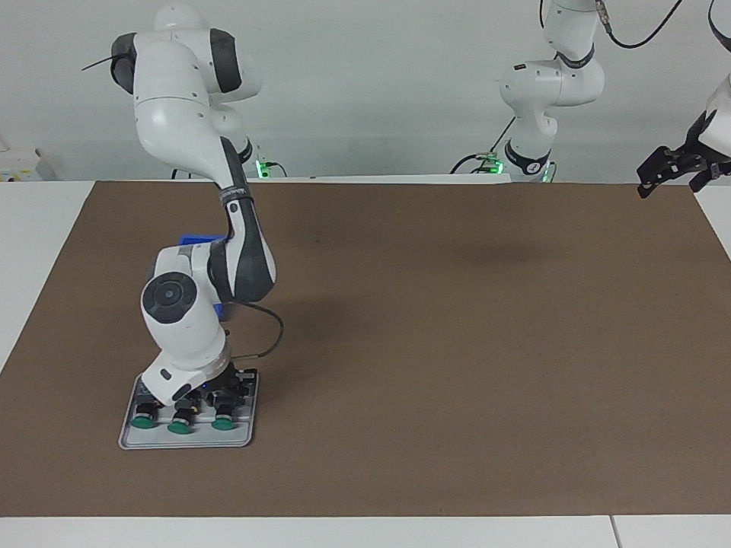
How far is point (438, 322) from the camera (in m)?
1.002
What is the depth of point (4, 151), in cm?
184.6
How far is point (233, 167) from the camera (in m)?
0.709
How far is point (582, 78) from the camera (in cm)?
109.5
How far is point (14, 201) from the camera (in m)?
1.177
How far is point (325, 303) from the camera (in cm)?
102.3
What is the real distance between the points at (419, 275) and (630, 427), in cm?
51.0
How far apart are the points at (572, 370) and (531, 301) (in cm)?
16.8
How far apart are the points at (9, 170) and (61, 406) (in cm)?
145.3
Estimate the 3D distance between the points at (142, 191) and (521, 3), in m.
1.278
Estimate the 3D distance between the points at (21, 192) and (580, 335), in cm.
139.4
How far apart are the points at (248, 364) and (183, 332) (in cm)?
34.8
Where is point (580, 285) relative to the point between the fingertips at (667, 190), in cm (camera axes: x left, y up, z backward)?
1.9, -16.4, -28.6
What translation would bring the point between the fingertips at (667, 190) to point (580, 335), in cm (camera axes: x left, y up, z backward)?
5.0, -26.6, -21.2
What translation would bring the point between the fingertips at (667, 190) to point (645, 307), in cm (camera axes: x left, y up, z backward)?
-11.2, -21.1, -25.8
